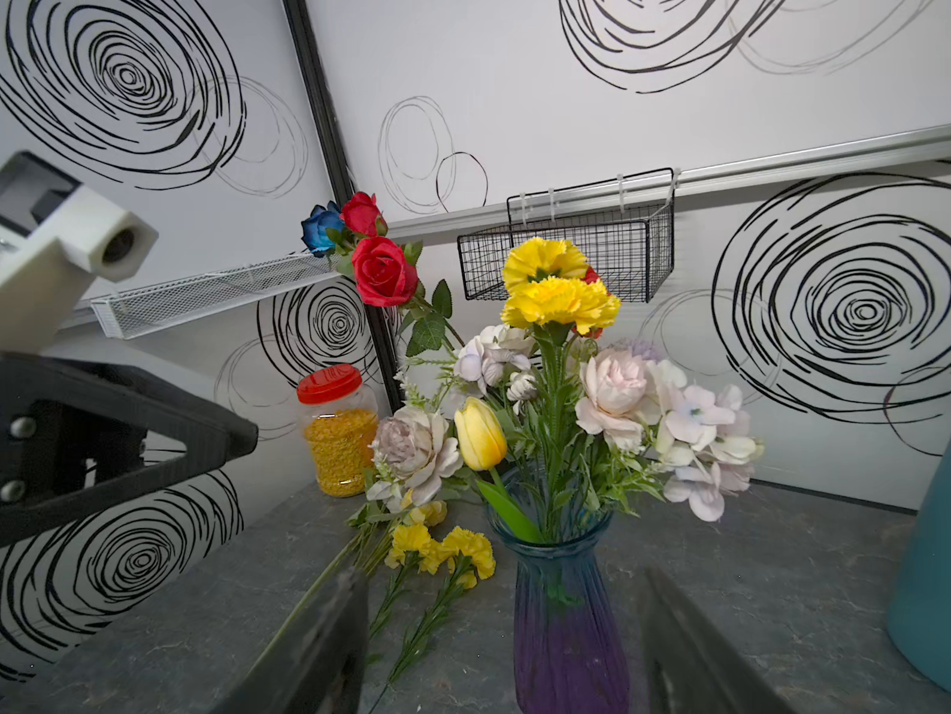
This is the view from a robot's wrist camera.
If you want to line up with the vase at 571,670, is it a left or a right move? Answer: Going by the photo, right.
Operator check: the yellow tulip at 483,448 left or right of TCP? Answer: That's left.
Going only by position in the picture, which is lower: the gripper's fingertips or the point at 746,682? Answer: In the picture, the point at 746,682 appears lower than the gripper's fingertips.
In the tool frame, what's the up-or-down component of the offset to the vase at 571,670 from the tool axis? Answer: You need 268 millimetres down.
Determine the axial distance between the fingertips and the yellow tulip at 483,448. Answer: It's 153 millimetres.
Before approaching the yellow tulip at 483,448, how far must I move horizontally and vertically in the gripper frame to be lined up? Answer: Shift 14 millimetres left and 83 millimetres down.
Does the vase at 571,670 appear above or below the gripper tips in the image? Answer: The vase at 571,670 appears below the gripper tips in the image.
